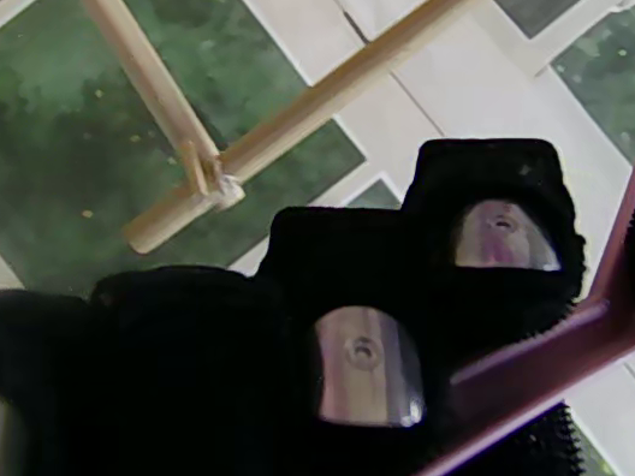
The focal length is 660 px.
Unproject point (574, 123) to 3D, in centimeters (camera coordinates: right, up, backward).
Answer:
(16.2, 7.3, -40.6)

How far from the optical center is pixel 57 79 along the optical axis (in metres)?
0.391

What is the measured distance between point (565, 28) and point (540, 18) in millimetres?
18

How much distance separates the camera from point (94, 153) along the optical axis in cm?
39.6

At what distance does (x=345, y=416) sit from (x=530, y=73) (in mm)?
383

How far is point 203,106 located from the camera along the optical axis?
1.281 ft

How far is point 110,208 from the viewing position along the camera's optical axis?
1.314ft

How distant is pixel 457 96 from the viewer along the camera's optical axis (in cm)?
40.0

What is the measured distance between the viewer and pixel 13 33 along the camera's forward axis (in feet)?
1.272

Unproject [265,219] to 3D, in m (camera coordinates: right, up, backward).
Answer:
(-0.031, 0.012, -0.397)

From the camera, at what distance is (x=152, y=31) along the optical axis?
388 millimetres

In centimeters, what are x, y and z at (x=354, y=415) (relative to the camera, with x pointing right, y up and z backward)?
(0.4, -1.7, -6.8)

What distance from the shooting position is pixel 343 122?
15.58 inches

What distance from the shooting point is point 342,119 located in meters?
0.396
